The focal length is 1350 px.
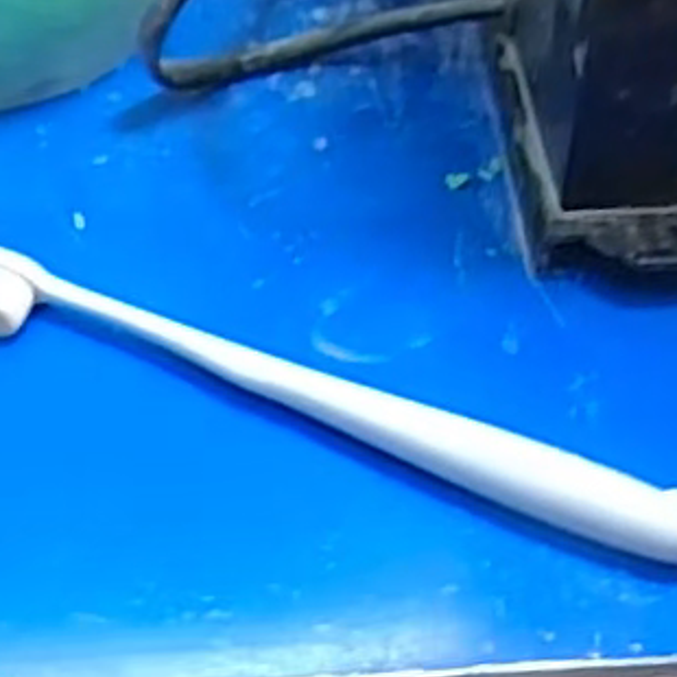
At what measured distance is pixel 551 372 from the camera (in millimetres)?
320

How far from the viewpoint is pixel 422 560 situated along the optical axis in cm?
28.3

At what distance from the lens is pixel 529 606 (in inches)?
10.88

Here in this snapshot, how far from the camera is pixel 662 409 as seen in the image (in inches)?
12.25

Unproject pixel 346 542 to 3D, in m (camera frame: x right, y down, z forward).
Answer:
(0.001, 0.043, 0.286)

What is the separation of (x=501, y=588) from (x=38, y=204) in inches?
6.47

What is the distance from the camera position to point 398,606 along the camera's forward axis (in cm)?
27.7

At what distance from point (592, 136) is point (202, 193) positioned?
0.346ft

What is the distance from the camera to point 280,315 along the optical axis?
330mm

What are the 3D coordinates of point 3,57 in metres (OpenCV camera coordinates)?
(-0.093, -0.078, 0.370)

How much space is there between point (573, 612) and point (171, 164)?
0.550ft

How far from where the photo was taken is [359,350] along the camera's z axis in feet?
1.059

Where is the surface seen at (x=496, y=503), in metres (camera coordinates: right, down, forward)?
(0.033, 0.035, 0.290)

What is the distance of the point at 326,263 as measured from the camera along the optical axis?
1.129 feet

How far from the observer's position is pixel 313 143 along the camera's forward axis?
1.229 ft

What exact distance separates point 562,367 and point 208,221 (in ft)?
0.330
